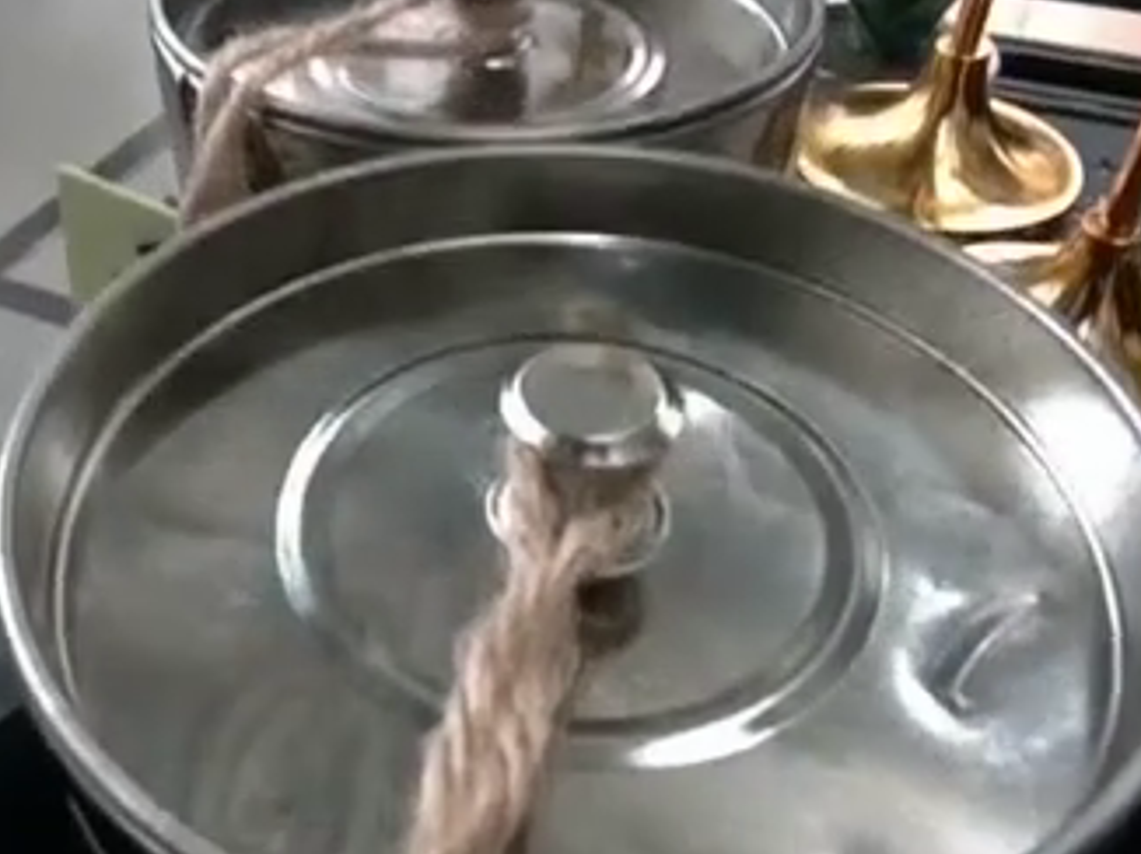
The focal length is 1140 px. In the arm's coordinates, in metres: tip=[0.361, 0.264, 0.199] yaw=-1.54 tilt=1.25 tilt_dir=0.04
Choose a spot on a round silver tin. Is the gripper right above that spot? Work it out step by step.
Round silver tin: at (582, 607)
Spot straight below the gripper: (570, 690)
Gap right in the picture ≈ 0.000 m
Gap up in the picture ≈ -0.011 m (measured parallel to the ground, though from here the point appears above the landing spot)
Picture right, in the arm's axes = (cos(yaw), sin(yaw)) = (cos(-1.54), sin(-1.54)) = (0.031, -1.000)
Picture up, in the arm's axes = (-sin(yaw), cos(yaw)) = (1.000, 0.031)
Move = gap right × picture right + gap up × picture up = 0.000 × (0.031, -1.000) + (-0.011) × (1.000, 0.031) = (-0.011, 0.000) m
Target = tip + move = (0.361, 0.264) + (-0.011, 0.000) = (0.350, 0.264) m
Distance to move = √((-0.011)² + 0.000²) = 0.011 m
Lined up (within 0.02 m)? 0.011 < 0.02, so yes
